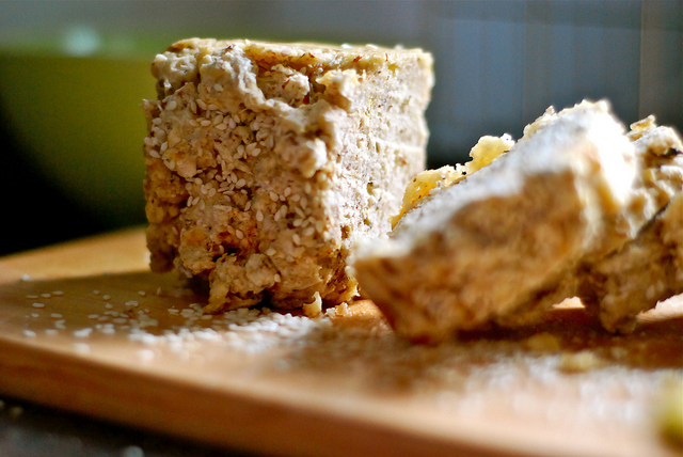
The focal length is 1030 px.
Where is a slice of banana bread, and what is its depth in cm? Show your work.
Pixel: (278, 162)
Edge pixels: (149, 250), (431, 58)
Span in pixels = √((431 - 149)² + (250 - 58)²) = 341 px
True span ≈ 9.5 cm
Distance = focal length · true span / span in pixels = 1030 · 9.5 / 341 = 28.7 cm
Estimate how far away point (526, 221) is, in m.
0.235
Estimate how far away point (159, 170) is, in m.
0.292
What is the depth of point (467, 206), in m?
0.235
